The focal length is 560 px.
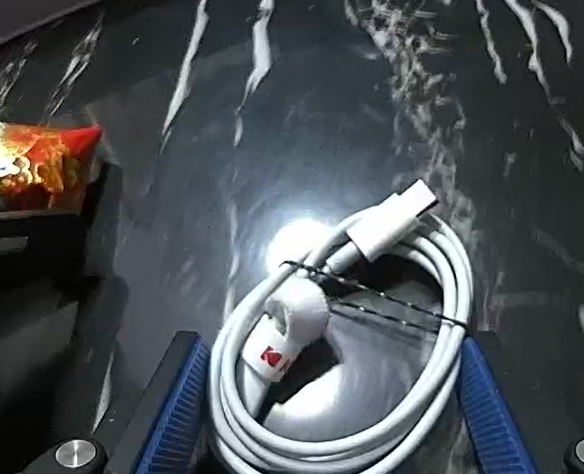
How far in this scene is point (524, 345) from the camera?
12.6 cm

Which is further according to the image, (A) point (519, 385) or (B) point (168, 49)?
(B) point (168, 49)

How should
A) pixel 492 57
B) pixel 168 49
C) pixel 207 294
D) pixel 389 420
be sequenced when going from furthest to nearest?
pixel 168 49, pixel 492 57, pixel 207 294, pixel 389 420

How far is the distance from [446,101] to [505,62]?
0.03 metres

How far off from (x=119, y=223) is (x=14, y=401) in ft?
0.21

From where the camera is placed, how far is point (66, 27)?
24.0 cm

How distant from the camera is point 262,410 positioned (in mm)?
128

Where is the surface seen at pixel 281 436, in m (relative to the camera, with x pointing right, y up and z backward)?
(-0.003, -0.046, -0.123)

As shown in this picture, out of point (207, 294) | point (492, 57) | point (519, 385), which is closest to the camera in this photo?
point (519, 385)

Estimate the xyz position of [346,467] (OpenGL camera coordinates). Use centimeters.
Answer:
(1.1, -5.0, -11.4)

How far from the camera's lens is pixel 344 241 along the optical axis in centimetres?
13.8

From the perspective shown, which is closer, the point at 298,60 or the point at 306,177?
the point at 306,177

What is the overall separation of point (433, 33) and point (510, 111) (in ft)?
0.16

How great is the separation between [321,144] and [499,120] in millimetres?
58

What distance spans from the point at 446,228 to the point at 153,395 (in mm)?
83

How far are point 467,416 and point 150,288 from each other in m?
0.09

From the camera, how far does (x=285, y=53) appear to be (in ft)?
0.66

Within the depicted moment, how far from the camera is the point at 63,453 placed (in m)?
0.08

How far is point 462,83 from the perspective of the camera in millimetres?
180

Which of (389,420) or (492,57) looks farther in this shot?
(492,57)

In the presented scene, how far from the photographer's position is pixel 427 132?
0.554ft

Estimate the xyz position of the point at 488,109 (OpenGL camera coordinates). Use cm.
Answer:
(6.4, 4.1, -17.2)

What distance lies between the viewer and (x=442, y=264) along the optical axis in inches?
5.24
